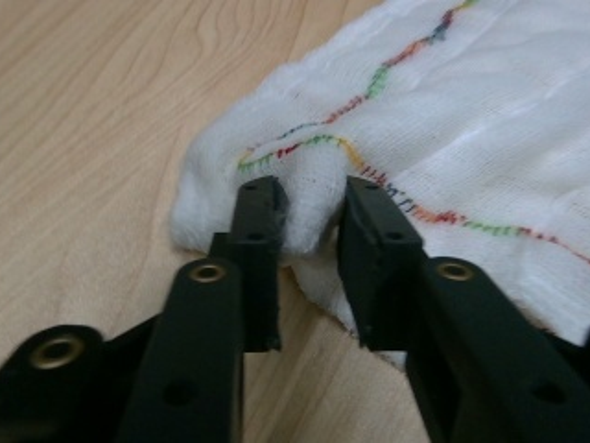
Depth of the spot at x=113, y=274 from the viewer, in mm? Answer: Close to 115 mm.
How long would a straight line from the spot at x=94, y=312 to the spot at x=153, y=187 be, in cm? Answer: The distance is about 4.2 cm.
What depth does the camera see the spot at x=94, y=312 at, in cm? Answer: Roughly 11.0 cm.
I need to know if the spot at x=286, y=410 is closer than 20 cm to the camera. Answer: Yes
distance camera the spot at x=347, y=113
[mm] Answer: The spot at x=347, y=113 sits about 119 mm away.
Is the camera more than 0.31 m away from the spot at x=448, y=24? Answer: No
